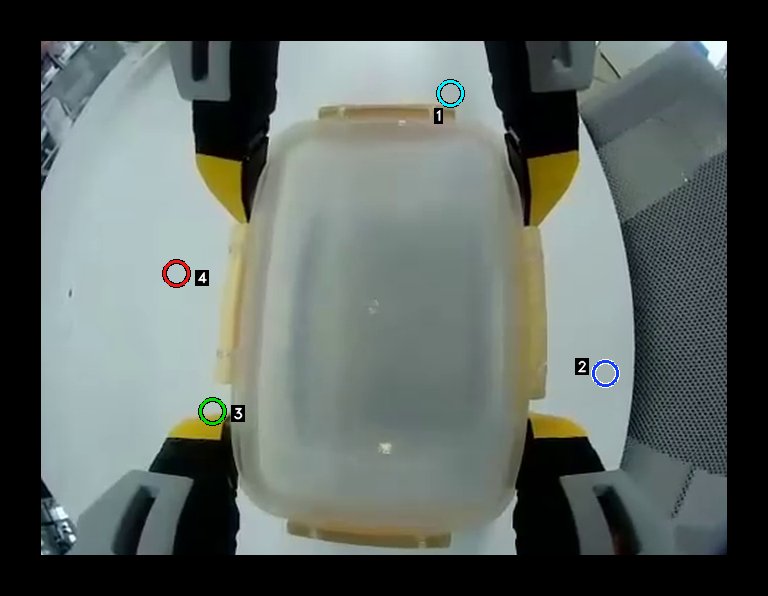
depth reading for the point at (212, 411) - 15.9 cm
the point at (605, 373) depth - 14.4 cm
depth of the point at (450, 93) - 18.9 cm
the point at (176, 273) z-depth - 17.9 cm
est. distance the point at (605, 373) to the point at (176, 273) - 32.5 cm
